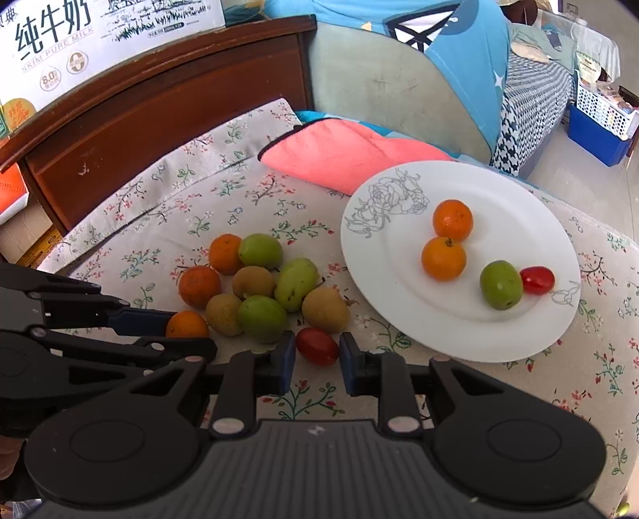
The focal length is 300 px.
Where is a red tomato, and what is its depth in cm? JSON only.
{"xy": [314, 343], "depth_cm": 16.2}
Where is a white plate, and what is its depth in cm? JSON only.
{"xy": [387, 220], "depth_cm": 23.6}
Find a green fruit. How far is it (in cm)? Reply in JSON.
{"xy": [500, 280], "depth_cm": 16.5}
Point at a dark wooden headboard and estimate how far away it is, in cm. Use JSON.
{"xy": [78, 150], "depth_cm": 25.2}
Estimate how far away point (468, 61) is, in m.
0.251
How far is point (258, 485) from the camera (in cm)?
4.0
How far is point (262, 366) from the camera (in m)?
0.095
